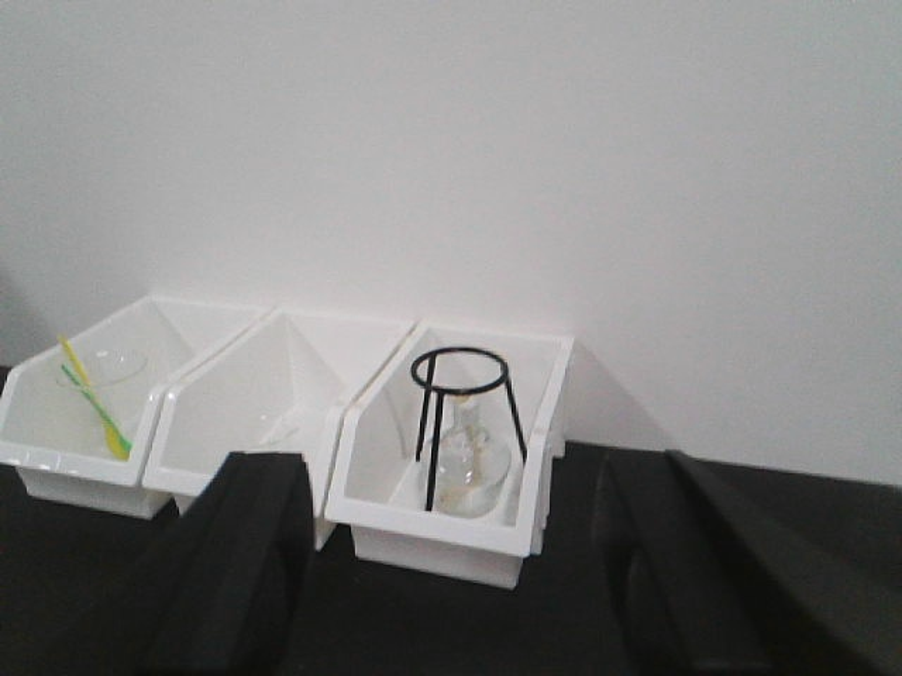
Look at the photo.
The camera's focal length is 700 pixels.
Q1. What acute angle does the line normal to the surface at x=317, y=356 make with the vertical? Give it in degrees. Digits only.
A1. 86

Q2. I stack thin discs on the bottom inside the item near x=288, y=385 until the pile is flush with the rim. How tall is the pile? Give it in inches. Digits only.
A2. 4.3

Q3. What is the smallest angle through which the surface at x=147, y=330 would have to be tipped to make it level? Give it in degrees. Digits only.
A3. 68

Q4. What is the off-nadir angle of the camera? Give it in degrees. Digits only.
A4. 65

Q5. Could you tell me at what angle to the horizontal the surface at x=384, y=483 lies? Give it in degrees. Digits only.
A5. 86

